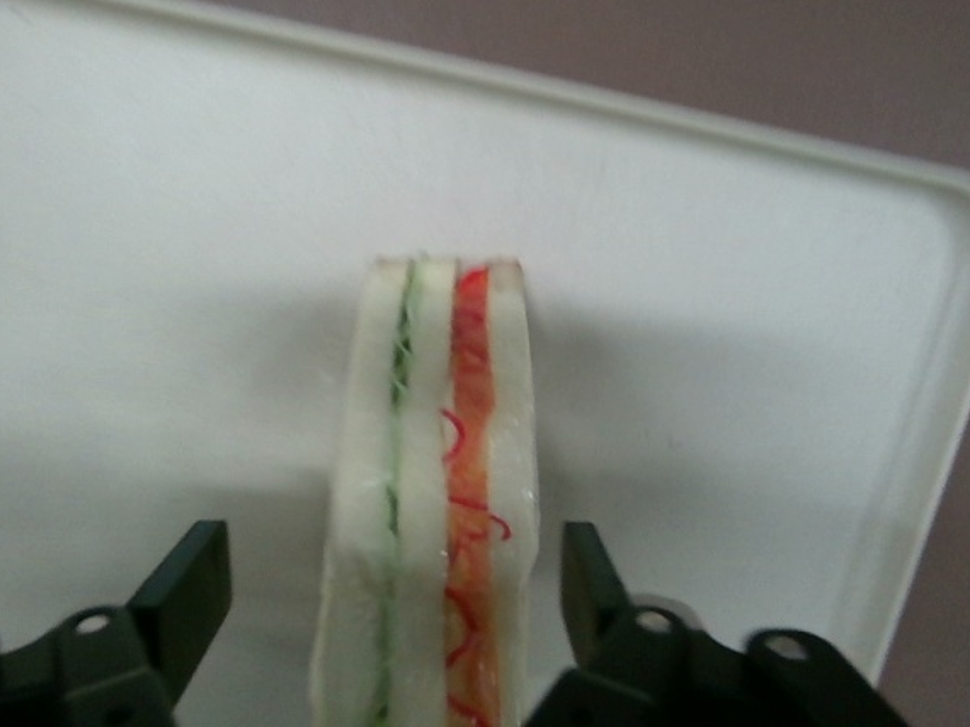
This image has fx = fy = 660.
Q1. The gripper should point straight at the sandwich @ <431, 491>. How far must it move in each in-plane direction? I need it in centimeters. Just the number. Positive means right and down.
A1. 0.8, -1.8

Q2. Before grasping the cream tray @ <123, 251>, what lateral and vertical alignment move is needed? I need it in centimeters. Just the number. Positive means right and down.
A2. -8.7, -6.8

